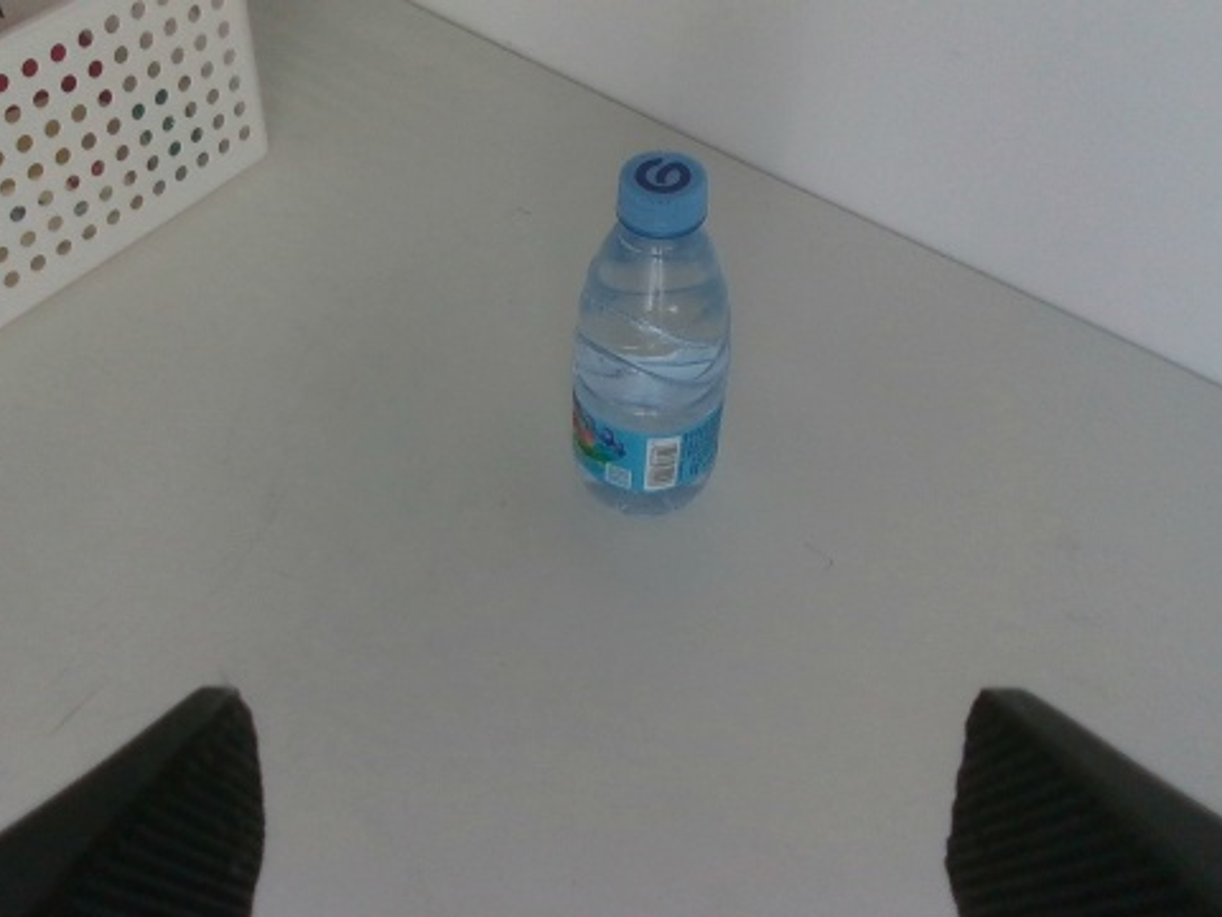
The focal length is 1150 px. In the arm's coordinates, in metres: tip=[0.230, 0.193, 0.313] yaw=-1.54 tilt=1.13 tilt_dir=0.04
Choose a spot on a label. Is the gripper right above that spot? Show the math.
Label: at (647, 457)
Going straight down, the gripper lands: below the picture
Error right in the picture ≈ 0.029 m
Error up in the picture ≈ 0.273 m
Picture right, in the arm's axes = (cos(yaw), sin(yaw)) = (cos(-1.54), sin(-1.54)) = (0.031, -1.000)
Picture up, in the arm's axes = (-sin(yaw), cos(yaw)) = (1.000, 0.031)
Move = error right · picture right + error up · picture up = 0.029 · (0.031, -1.000) + 0.273 · (1.000, 0.031) = (0.274, -0.021) m
Target = tip + move = (0.230, 0.193) + (0.274, -0.021) = (0.504, 0.172) m
Length of the move = √(0.274² + (-0.021)²) = 0.275 m
Lined up (within 0.02 m)? 0.275 ≥ 0.02, so no
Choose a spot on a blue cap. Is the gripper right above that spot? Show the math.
Blue cap: at (665, 187)
Going straight down, the gripper lands: below the picture
Error right in the picture ≈ 0.030 m
Error up in the picture ≈ 0.292 m
Picture right, in the arm's axes = (cos(yaw), sin(yaw)) = (cos(-1.54), sin(-1.54)) = (0.031, -1.000)
Picture up, in the arm's axes = (-sin(yaw), cos(yaw)) = (1.000, 0.031)
Move = error right · picture right + error up · picture up = 0.030 · (0.031, -1.000) + 0.292 · (1.000, 0.031) = (0.293, -0.021) m
Target = tip + move = (0.230, 0.193) + (0.293, -0.021) = (0.523, 0.172) m
Length of the move = √(0.293² + (-0.021)²) = 0.294 m
Lined up (within 0.02 m)? 0.294 ≥ 0.02, so no
